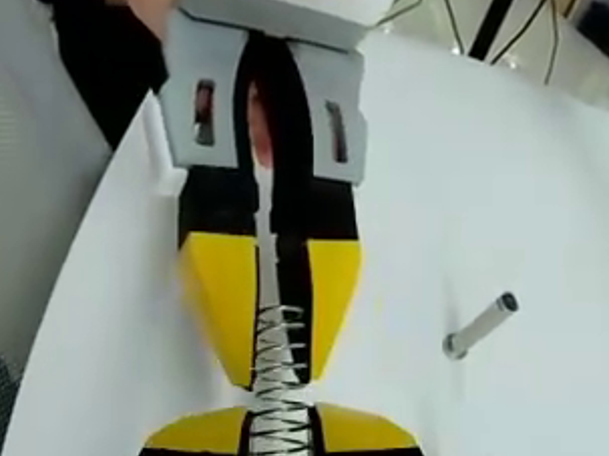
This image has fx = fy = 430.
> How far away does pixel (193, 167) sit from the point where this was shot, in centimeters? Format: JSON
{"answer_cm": 12.9}
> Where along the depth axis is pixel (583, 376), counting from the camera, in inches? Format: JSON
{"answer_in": 9.4}
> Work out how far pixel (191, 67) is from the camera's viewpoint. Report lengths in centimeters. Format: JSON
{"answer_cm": 13.7}
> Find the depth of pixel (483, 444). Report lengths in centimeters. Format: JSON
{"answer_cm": 20.0}
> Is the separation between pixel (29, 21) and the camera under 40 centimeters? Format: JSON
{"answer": true}
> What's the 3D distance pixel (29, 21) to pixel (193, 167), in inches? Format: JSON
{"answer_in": 6.7}
